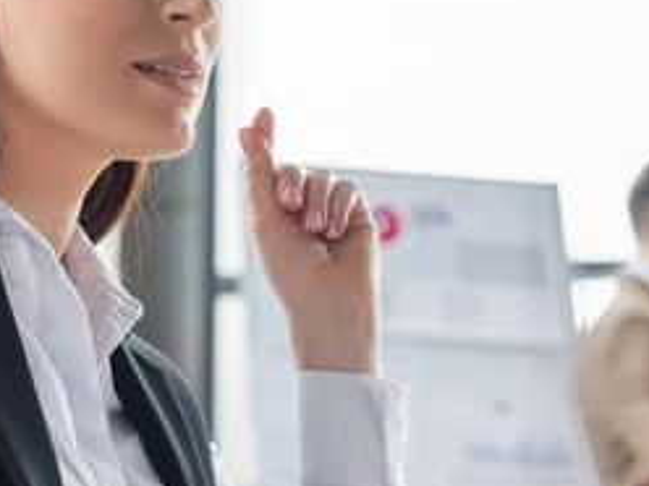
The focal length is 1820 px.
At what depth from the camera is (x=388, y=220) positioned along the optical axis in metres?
3.23

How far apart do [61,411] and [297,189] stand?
1.27 ft

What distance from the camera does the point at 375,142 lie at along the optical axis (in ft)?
14.8

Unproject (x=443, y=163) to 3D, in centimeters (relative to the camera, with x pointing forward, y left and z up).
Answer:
(442, -29, 19)

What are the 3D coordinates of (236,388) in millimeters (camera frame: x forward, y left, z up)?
(4515, 218, -360)

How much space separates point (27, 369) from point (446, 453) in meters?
1.97

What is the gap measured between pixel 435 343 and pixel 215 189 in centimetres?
156

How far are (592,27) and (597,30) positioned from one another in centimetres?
1

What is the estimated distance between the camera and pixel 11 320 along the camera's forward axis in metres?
1.28

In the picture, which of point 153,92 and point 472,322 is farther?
point 472,322

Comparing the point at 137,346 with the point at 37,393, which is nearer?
the point at 37,393

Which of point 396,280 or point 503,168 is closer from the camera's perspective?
point 396,280

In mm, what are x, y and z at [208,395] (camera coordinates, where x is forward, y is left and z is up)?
(4471, 286, -376)

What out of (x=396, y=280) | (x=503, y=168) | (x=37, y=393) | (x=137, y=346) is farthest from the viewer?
(x=503, y=168)

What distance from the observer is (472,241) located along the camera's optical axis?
10.7ft

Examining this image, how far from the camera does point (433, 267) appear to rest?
3.22 metres

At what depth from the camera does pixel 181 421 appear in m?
1.52

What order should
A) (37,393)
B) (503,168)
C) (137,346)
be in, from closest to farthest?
1. (37,393)
2. (137,346)
3. (503,168)

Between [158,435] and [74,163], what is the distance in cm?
23

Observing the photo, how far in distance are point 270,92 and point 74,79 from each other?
3145mm

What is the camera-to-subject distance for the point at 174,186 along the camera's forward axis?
183 inches

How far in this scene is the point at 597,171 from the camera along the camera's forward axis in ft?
14.4

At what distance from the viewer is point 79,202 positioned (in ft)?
4.92
